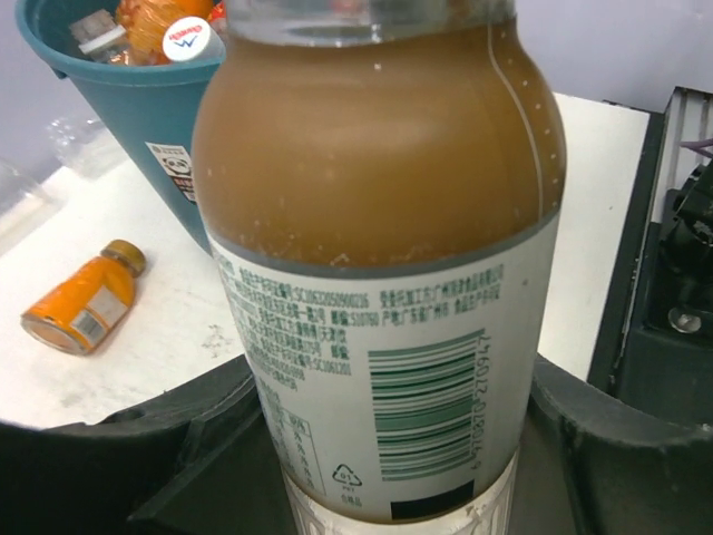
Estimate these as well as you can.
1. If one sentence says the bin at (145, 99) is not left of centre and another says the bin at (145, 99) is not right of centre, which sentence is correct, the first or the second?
The second
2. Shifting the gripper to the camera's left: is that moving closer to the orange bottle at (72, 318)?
Yes
